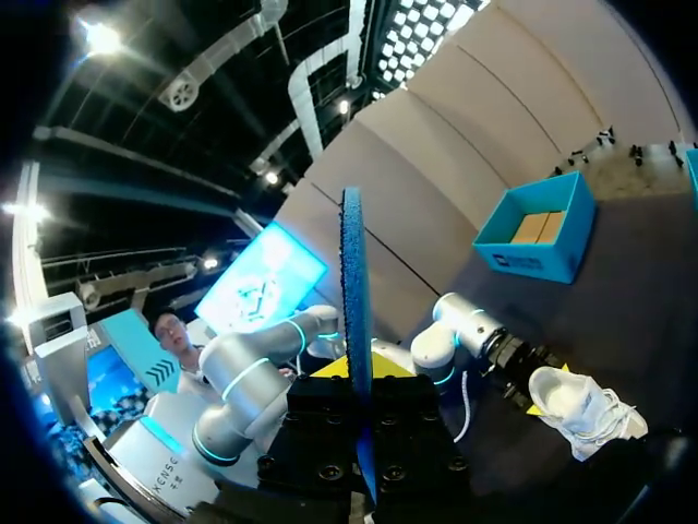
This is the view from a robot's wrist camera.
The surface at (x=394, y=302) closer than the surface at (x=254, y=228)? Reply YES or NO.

YES

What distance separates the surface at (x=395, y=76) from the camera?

Roughly 4.40 meters from the viewpoint.

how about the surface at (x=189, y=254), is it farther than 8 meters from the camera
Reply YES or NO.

NO

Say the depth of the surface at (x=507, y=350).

Looks like 0.34 meters.

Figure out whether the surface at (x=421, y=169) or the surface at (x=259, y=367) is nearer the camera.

The nearer one is the surface at (x=259, y=367).

